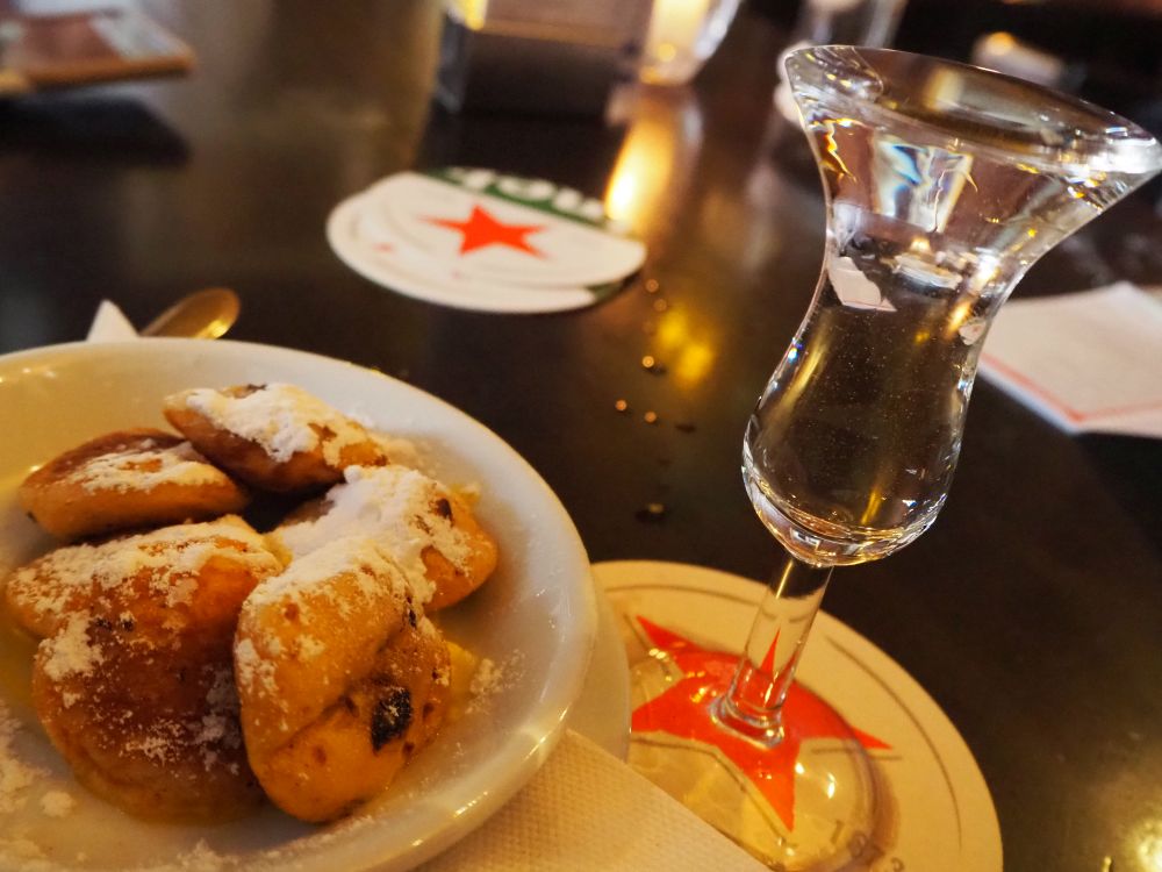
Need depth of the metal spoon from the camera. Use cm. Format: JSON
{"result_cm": 36.6}
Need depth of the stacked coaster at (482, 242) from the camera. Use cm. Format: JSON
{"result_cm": 45.8}
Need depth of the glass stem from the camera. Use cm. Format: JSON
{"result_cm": 29.0}
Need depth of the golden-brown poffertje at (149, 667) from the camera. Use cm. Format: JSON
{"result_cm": 23.9}
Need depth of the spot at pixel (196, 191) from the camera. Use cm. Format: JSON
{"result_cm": 45.2}
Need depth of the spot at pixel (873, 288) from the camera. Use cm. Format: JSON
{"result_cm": 26.2}
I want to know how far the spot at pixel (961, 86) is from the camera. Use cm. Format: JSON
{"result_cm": 27.4}
